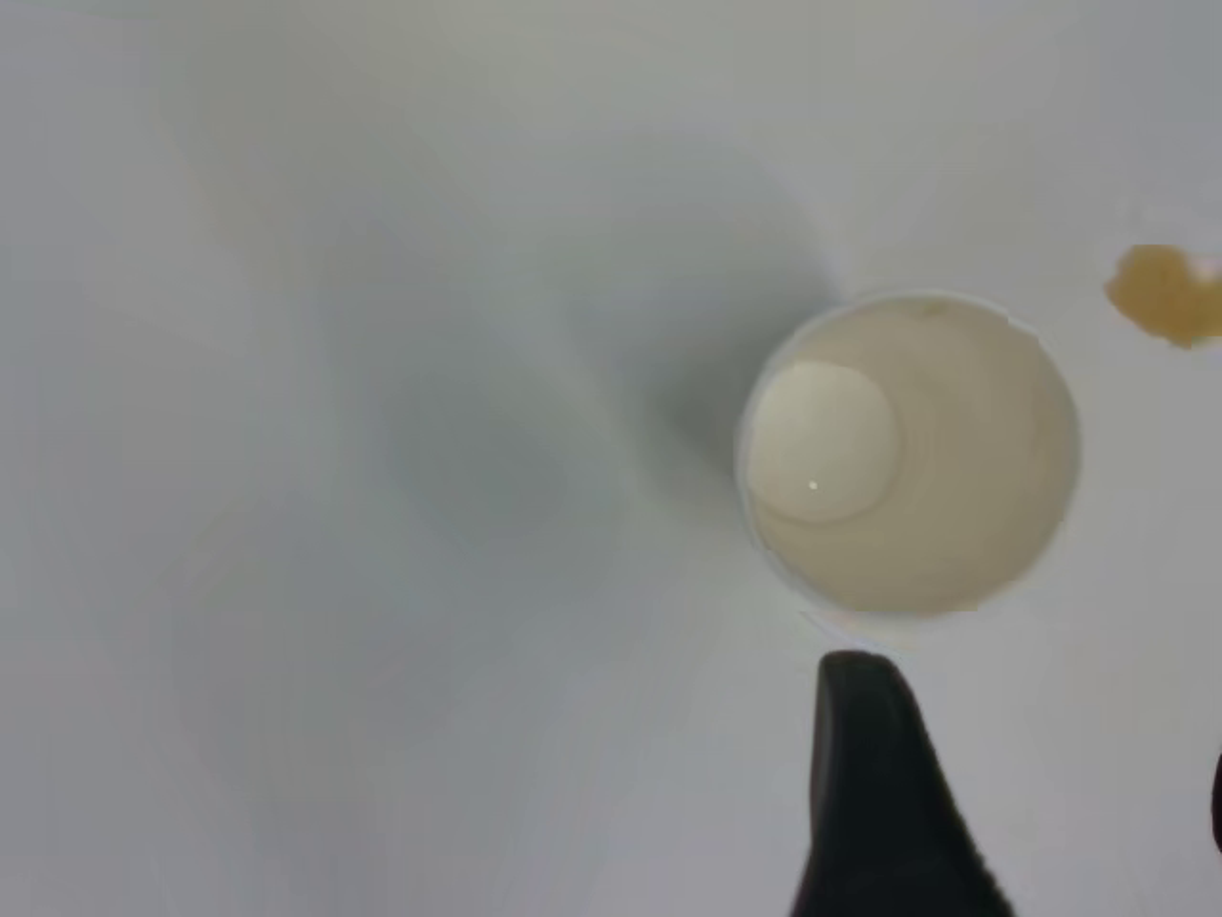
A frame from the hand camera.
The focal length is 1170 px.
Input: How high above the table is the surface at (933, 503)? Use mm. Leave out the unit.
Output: 44
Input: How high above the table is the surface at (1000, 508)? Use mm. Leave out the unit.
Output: 83
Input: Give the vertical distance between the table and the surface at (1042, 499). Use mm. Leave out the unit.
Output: 101
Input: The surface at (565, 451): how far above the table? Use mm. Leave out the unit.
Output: 0
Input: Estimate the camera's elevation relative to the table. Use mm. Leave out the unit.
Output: 428
